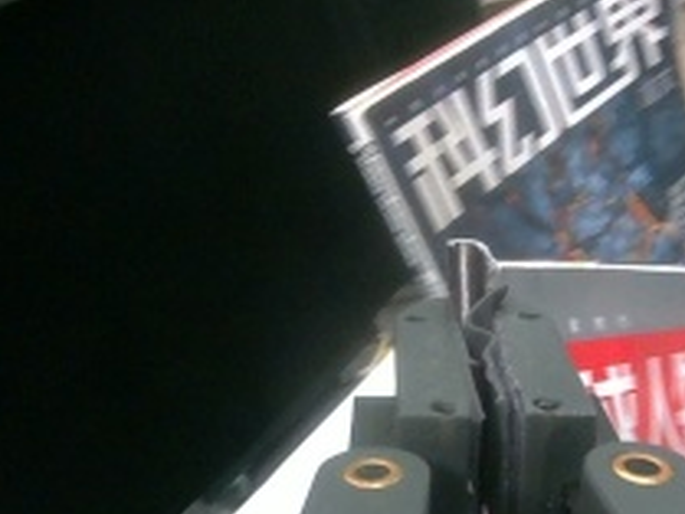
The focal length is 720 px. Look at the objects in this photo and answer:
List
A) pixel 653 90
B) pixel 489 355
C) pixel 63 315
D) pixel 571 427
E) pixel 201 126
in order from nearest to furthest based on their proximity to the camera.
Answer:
1. pixel 571 427
2. pixel 489 355
3. pixel 653 90
4. pixel 63 315
5. pixel 201 126

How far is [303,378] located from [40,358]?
486mm

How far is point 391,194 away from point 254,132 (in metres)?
1.082

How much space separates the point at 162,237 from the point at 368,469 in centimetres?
116.7

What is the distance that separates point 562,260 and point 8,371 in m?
0.963

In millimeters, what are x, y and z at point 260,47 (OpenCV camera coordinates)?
(-141, -370, 1309)

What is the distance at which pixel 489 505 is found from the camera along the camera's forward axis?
0.084 meters

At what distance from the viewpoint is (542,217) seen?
0.296 meters

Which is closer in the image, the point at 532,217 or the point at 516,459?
the point at 516,459

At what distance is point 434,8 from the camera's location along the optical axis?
1.359 meters

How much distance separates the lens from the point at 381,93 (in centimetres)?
25.2

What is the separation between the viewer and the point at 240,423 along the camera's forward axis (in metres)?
1.302

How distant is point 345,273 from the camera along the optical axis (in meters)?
1.448

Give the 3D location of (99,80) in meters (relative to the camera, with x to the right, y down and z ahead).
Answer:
(-0.365, -0.267, 1.139)

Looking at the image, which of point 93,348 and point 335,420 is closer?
point 335,420

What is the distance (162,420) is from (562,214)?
40.40 inches

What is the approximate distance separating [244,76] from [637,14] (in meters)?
1.032

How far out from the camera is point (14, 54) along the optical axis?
1.066 metres

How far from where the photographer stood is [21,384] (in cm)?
106.8

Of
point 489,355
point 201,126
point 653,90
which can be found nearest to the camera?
point 489,355

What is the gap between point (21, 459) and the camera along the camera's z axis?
42.05 inches

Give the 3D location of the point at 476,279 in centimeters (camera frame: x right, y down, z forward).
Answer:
(2.6, 0.4, 13.6)
